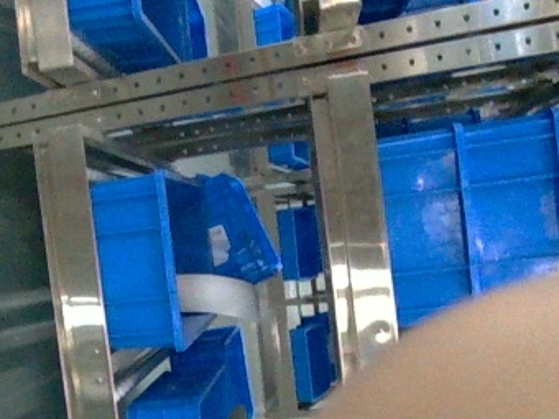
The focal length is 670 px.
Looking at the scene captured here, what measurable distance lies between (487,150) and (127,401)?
2.899 ft

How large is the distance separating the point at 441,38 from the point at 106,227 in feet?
2.346

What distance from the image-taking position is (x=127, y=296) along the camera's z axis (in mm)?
1247

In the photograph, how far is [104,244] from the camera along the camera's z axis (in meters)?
1.260

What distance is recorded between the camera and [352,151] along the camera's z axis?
115.2 centimetres

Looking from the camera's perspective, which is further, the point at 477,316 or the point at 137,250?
the point at 137,250

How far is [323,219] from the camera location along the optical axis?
3.818 ft

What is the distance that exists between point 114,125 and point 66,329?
1.400 feet

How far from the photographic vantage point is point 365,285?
1.131m

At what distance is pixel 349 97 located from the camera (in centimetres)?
115.9

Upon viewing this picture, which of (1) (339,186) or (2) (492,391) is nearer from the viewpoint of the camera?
(2) (492,391)

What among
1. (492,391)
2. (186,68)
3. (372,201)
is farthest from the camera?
(186,68)

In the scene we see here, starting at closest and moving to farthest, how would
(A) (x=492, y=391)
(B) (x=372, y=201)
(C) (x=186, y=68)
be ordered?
1. (A) (x=492, y=391)
2. (B) (x=372, y=201)
3. (C) (x=186, y=68)

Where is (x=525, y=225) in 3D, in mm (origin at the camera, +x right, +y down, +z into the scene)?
(404, 30, 1132)

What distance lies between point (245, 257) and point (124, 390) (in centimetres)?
54.3

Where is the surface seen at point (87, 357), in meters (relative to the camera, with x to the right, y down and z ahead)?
(-0.368, 0.286, 1.232)

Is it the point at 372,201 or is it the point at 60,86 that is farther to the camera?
the point at 60,86

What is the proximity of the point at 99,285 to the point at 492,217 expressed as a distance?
715mm

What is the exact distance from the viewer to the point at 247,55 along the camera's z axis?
1.324 m

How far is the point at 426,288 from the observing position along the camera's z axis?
3.803 ft

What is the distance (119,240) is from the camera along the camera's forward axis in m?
1.255

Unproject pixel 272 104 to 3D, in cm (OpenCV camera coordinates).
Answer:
(-1.7, -20.9, 135.3)

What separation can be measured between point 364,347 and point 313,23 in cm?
60.6
